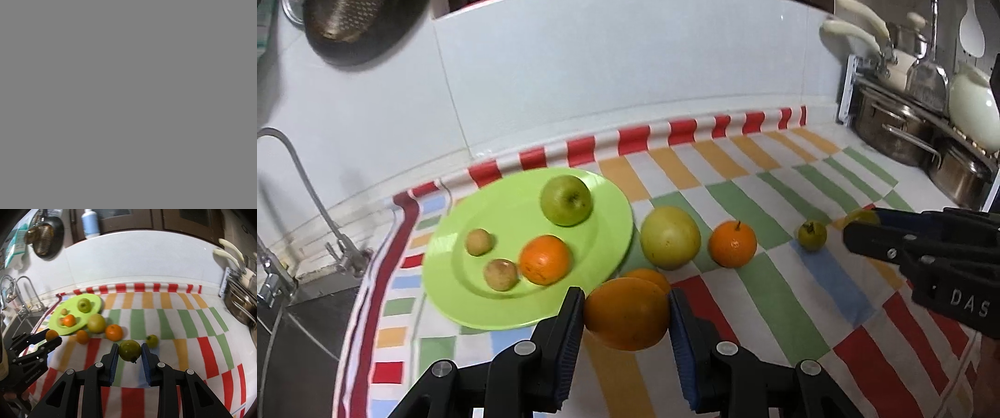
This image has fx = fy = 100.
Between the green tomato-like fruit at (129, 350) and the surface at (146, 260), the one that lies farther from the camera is the surface at (146, 260).
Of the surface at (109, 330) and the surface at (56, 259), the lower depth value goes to the surface at (109, 330).
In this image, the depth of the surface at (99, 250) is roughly 295 mm.
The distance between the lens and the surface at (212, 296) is 342 mm.
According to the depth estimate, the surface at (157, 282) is 356 mm from the camera.
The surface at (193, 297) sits 336 mm from the camera.
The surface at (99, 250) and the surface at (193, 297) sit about 410 mm from each other.
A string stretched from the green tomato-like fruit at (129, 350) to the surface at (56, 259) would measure 502 mm.
